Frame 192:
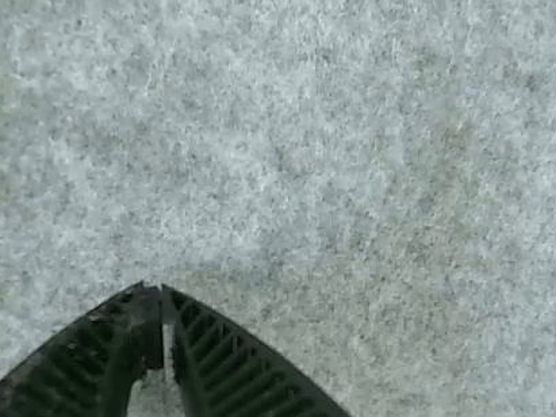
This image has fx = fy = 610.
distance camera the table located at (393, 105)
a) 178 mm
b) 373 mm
a)

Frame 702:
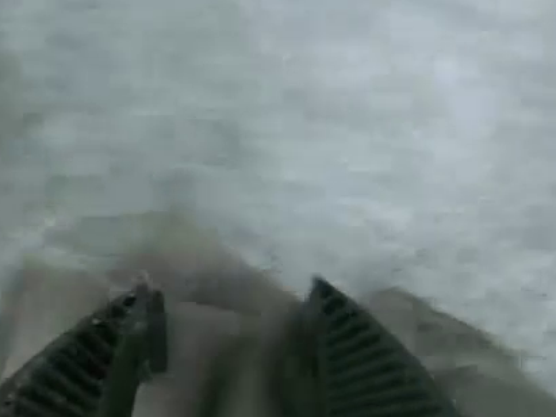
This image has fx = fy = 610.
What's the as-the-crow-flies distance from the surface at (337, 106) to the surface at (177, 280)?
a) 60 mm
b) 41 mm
a)

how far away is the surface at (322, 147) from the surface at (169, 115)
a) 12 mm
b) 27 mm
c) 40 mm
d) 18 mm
c)

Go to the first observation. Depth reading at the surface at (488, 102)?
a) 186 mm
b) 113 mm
a)

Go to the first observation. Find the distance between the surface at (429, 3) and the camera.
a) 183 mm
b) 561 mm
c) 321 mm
a)

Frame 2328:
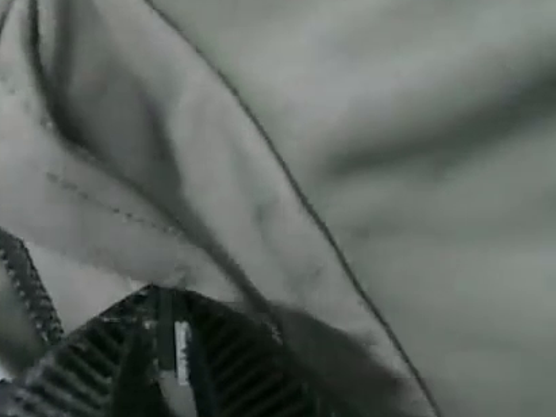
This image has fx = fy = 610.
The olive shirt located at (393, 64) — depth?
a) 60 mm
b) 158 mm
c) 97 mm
c)

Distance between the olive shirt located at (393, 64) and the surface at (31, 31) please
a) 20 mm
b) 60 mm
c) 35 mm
b)

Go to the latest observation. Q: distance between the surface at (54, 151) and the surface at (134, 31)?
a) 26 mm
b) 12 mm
a)

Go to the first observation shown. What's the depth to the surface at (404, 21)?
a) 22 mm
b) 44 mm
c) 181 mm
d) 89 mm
c)

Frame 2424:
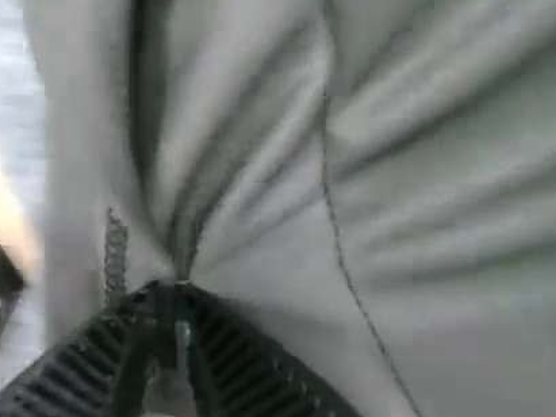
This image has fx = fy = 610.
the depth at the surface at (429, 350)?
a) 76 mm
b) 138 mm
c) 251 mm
b)

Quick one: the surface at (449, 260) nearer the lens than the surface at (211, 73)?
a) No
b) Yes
a)

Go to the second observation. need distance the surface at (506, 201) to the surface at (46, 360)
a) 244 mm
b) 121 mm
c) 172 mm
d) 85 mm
b)

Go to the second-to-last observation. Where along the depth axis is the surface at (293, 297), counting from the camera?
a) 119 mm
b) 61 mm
a)

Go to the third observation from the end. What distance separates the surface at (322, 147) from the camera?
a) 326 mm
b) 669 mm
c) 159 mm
c)

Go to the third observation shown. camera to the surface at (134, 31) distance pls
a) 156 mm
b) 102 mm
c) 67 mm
b)

